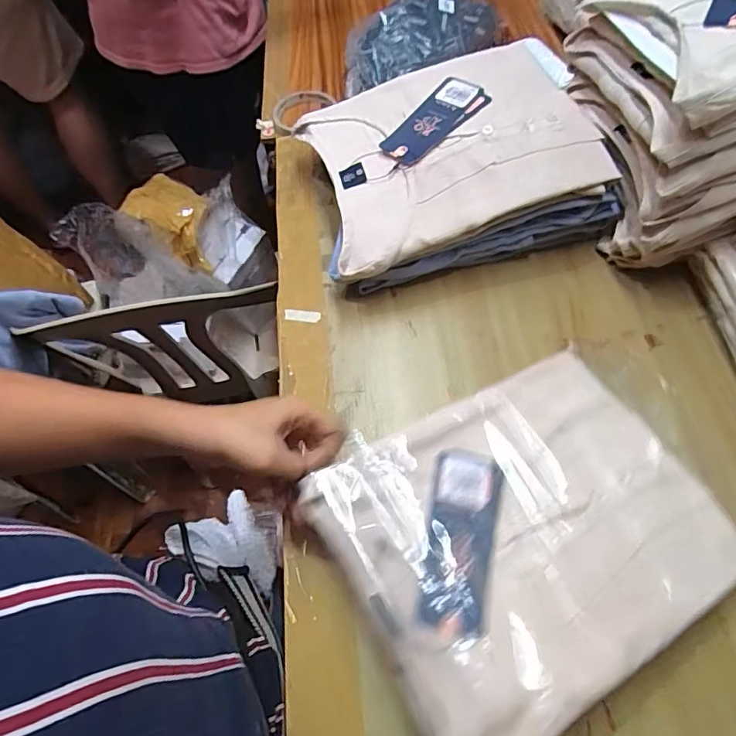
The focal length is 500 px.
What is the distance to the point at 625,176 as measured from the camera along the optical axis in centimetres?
48.4

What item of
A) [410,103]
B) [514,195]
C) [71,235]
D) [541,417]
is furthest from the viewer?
[71,235]

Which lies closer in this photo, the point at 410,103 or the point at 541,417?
the point at 541,417

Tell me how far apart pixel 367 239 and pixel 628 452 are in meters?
0.283

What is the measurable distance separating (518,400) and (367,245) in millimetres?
191

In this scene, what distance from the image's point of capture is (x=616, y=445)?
1.301 feet

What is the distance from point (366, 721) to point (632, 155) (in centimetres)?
51.4

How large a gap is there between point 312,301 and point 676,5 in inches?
16.07

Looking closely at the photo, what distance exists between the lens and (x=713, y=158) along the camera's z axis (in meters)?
0.400

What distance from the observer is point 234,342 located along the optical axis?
3.443 ft

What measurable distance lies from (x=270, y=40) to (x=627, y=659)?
866mm

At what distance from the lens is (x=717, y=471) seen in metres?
0.402

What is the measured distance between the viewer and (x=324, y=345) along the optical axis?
0.473 m

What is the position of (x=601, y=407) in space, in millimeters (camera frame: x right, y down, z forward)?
(193, 33, 417)

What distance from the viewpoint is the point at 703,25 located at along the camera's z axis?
0.412 m

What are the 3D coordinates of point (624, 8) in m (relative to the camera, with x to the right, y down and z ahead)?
(0.228, -0.320, 0.450)

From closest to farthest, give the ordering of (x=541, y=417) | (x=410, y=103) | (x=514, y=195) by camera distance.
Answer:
(x=541, y=417) → (x=514, y=195) → (x=410, y=103)

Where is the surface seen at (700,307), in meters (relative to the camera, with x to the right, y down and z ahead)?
(0.322, -0.059, 0.487)

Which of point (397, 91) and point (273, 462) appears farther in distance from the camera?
point (397, 91)

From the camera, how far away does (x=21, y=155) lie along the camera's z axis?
5.139 ft

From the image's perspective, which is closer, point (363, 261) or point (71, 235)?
point (363, 261)

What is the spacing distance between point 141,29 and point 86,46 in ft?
2.324

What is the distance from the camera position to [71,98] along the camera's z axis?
4.121 feet
